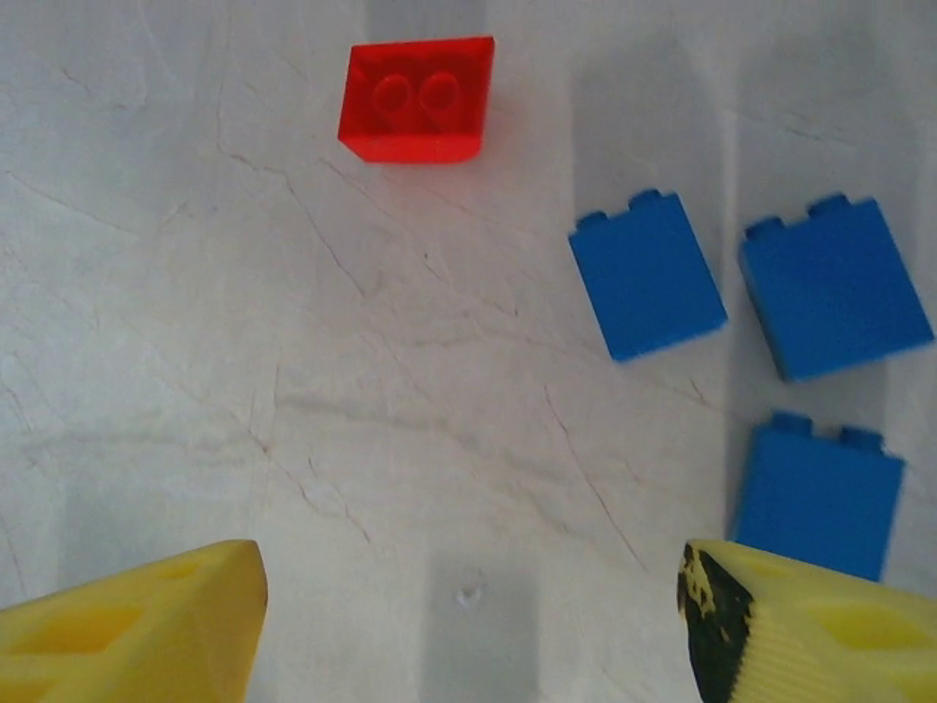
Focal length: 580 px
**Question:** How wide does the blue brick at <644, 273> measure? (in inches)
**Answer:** About 1.2 in.

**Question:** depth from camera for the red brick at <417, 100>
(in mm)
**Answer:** I'd say 175 mm.

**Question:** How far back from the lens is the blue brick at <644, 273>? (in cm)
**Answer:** 15.6 cm.

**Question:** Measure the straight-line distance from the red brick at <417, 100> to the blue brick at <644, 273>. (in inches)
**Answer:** Looks like 3.4 in.

